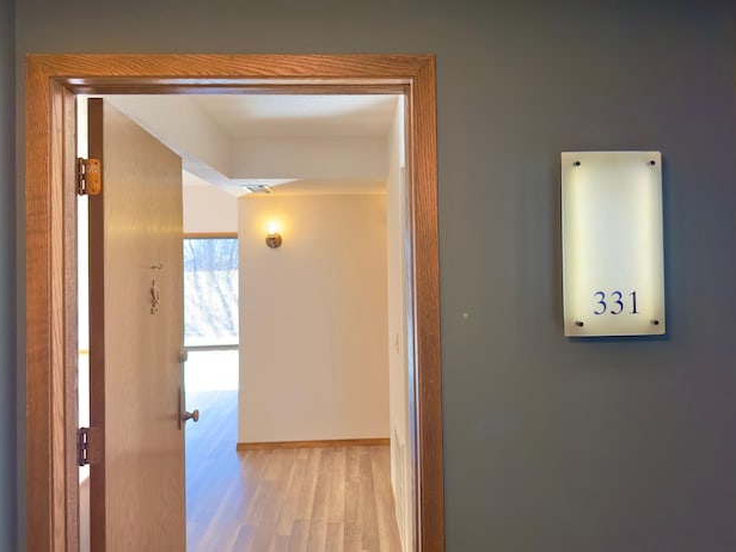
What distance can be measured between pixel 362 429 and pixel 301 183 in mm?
2248

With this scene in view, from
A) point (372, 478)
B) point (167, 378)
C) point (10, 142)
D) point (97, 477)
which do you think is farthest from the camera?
point (372, 478)

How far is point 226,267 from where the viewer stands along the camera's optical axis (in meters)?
7.06

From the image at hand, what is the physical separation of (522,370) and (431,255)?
0.35 meters

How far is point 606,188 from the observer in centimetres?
118

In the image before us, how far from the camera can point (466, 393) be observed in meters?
1.18

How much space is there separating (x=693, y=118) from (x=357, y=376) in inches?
142

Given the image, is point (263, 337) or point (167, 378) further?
point (263, 337)

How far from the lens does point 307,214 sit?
4452mm

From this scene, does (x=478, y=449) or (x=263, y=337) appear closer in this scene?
(x=478, y=449)

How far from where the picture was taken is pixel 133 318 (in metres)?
1.54

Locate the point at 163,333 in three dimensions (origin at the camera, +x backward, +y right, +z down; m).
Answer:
(-1.78, -0.73, 0.21)

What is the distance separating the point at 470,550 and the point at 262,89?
1.21 m

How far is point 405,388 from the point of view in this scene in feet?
8.63

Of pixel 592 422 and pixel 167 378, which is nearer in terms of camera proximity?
pixel 592 422

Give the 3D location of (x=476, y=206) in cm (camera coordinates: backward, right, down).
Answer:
(-118, 26, -17)

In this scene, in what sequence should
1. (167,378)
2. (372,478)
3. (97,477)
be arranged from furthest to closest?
(372,478) → (167,378) → (97,477)

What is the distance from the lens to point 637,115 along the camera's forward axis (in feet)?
3.94

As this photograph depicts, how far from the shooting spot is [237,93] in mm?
1234

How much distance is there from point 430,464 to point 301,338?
11.0 feet

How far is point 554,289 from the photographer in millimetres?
1196

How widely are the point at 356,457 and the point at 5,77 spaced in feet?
12.2

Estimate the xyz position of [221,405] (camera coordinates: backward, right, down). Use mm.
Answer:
(-5778, -1691, 1498)
